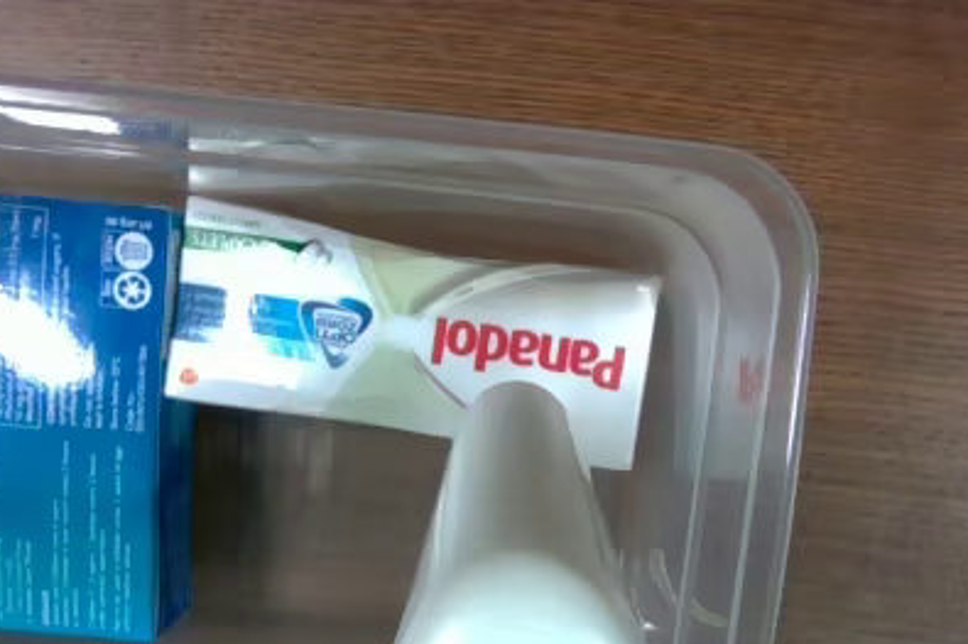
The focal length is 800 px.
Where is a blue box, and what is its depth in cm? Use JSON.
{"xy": [8, 429], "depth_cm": 19.3}
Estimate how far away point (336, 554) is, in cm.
23.8
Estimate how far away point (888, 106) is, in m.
0.223
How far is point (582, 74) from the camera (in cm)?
22.2
